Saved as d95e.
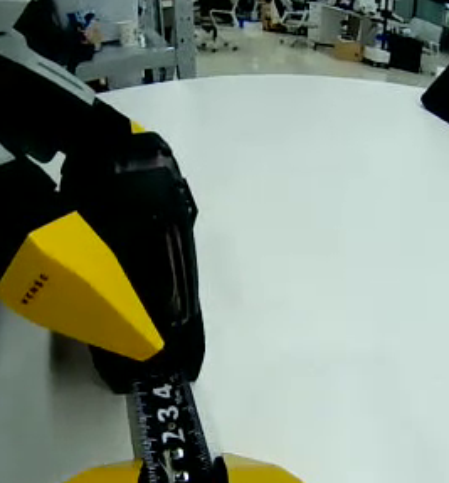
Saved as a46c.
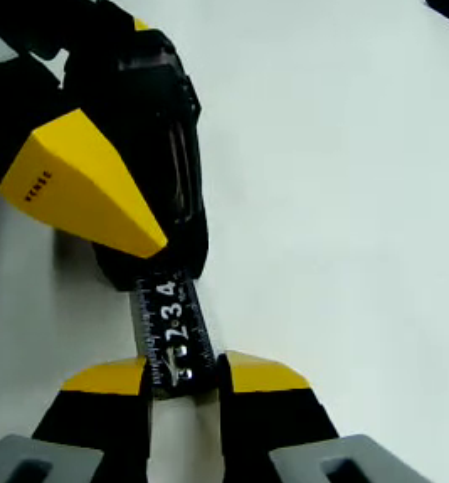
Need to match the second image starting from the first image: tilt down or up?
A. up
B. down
B
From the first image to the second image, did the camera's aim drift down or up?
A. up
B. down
B
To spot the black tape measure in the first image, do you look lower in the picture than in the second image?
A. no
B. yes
B
